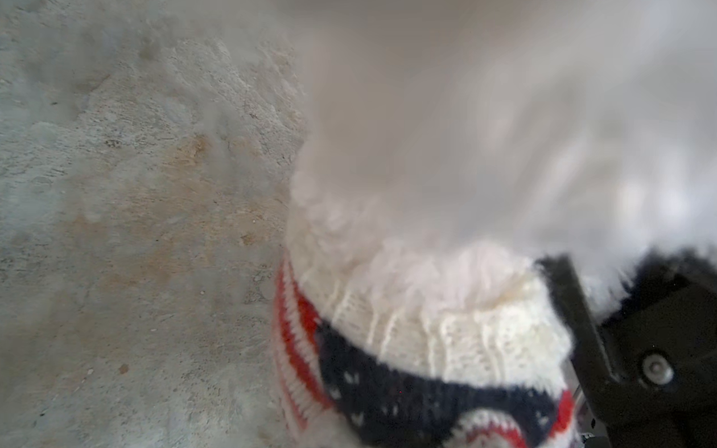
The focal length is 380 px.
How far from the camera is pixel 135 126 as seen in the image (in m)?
0.230

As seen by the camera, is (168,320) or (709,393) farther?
(168,320)

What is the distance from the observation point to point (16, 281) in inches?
7.09

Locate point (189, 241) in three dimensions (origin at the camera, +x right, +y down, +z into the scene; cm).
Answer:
(-9.2, 0.9, 22.8)

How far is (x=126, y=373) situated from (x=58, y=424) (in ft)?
0.089

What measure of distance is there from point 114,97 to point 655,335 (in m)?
0.272

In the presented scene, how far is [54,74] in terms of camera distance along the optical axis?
0.214 meters

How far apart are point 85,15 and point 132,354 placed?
180 mm

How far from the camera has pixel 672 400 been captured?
99mm

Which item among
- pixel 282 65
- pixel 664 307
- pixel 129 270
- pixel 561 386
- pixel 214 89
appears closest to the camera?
pixel 561 386

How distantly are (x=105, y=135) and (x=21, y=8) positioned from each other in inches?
2.80

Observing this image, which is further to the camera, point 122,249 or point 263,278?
point 263,278

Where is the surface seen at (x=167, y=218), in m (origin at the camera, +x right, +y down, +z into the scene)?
(-0.103, -0.003, 0.225)

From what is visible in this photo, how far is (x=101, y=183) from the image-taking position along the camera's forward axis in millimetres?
211

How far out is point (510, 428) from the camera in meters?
0.072

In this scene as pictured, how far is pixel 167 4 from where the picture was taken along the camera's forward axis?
0.269 m

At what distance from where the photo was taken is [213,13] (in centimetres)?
29.0
